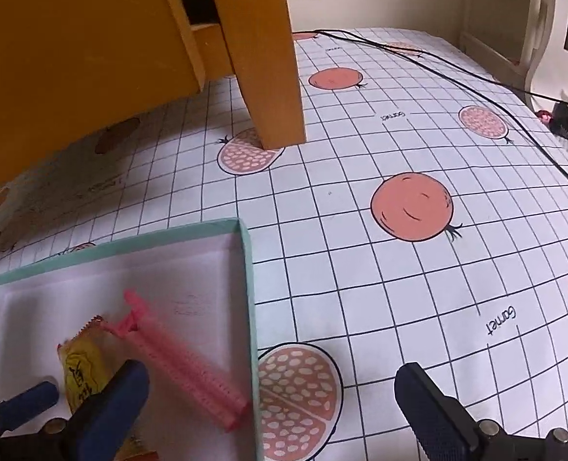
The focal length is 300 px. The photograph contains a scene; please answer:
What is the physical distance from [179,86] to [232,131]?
21.3 centimetres

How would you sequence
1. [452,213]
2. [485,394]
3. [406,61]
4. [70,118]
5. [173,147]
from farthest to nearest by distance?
1. [406,61]
2. [173,147]
3. [452,213]
4. [485,394]
5. [70,118]

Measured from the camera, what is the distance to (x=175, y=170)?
0.894ft

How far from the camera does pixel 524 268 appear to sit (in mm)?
167

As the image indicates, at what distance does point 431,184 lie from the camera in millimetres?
221

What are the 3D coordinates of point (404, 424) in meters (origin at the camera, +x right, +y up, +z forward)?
(0.067, -0.101, 0.126)

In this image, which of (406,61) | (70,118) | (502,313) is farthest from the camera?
(406,61)

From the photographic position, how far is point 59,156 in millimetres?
363

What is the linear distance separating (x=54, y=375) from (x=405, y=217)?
0.293m

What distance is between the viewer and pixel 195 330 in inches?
6.80

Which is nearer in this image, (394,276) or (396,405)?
(396,405)

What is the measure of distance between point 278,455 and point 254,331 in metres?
0.070

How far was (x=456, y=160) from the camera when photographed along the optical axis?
0.774ft

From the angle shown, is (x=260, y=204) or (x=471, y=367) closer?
(x=471, y=367)

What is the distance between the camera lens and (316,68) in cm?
36.9

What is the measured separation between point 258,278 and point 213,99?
268 mm

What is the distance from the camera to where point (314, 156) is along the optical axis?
0.254 meters

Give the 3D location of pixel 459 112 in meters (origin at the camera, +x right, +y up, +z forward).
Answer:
(0.200, 0.142, 0.282)

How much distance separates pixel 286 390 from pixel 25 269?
0.251 metres

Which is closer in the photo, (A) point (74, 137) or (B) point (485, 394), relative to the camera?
(A) point (74, 137)

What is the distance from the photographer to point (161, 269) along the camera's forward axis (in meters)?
0.203

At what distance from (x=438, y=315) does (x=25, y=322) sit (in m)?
0.340

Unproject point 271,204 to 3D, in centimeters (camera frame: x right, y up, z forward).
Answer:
(-0.9, 2.0, 22.8)
